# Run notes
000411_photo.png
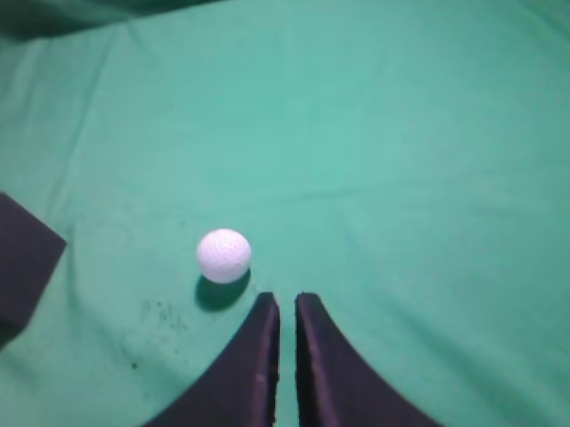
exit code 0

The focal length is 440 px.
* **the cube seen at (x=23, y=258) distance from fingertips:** 11.7 inches.
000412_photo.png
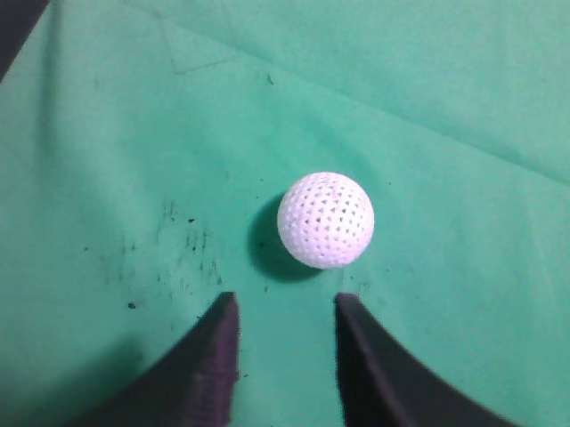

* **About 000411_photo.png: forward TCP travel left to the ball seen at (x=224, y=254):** 6.2 inches.
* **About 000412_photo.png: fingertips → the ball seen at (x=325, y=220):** 2.2 inches.
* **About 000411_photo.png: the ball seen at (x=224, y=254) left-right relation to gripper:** Left.
